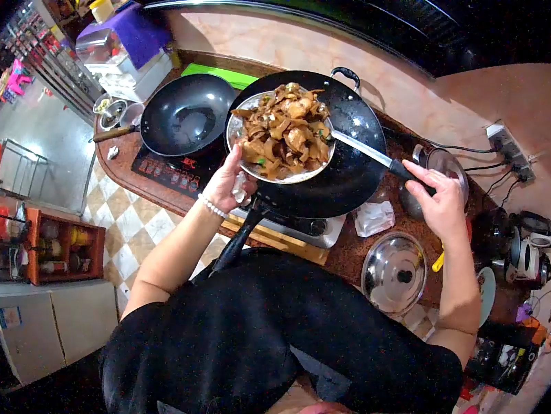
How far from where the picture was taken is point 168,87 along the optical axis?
688mm

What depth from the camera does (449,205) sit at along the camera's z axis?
0.716 feet

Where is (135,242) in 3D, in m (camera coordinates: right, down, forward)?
(-1.033, 0.254, 1.299)

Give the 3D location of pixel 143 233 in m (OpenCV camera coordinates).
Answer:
(-0.951, 0.184, 1.303)

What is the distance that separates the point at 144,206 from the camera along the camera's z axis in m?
1.377

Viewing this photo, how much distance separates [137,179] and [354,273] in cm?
81.2

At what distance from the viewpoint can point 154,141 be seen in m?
0.637

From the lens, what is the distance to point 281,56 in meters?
0.604

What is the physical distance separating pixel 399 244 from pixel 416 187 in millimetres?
482

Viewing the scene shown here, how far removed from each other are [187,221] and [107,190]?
1740 mm

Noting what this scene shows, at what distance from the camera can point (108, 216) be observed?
1264 mm

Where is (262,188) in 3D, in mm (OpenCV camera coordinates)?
(-28, -42, 476)

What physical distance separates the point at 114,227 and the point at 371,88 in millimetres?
1791

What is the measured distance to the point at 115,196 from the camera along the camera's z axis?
1353mm

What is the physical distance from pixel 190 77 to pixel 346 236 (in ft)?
2.767

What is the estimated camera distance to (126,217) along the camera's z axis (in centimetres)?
130.4

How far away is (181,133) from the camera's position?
64.8cm
